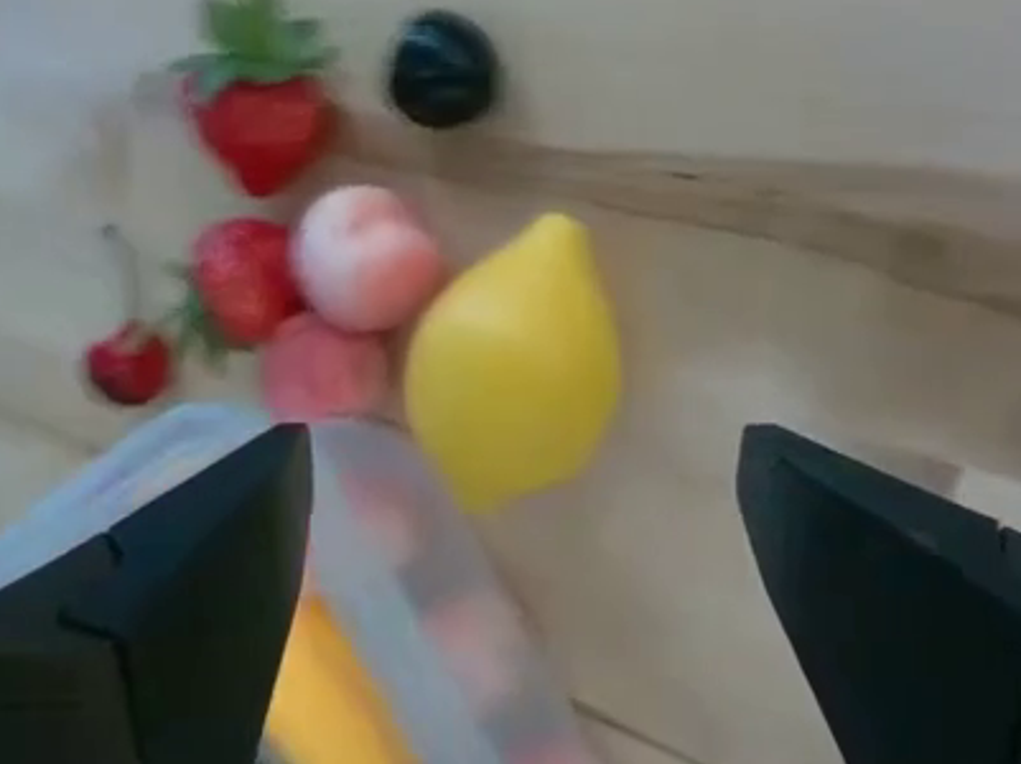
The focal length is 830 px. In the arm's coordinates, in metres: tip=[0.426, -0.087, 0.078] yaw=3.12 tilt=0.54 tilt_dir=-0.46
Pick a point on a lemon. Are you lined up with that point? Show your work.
Lemon: pixel (513, 362)
Going straight down, the gripper lands at: (698, 362)
Offset right in the image ≈ -0.027 m
Offset up in the image ≈ 0.002 m
Image right, in the arm's axes = (cos(yaw), sin(yaw)) = (cos(3.12), sin(3.12)) = (-1.000, 0.022)
Image up, in the arm's axes = (-sin(yaw), cos(yaw)) = (-0.022, -1.000)
Move = offset right × image right + offset up × image up = -0.027 × (-1.000, 0.022) + 0.002 × (-0.022, -1.000) = (0.027, -0.003) m
New position = tip + move = (0.426, -0.087) + (0.027, -0.003) = (0.453, -0.090) m
Distance to move = √(0.027² + (-0.003)²) = 0.027 m
Lined up (within 0.02 m)? 0.027 ≥ 0.02, so no
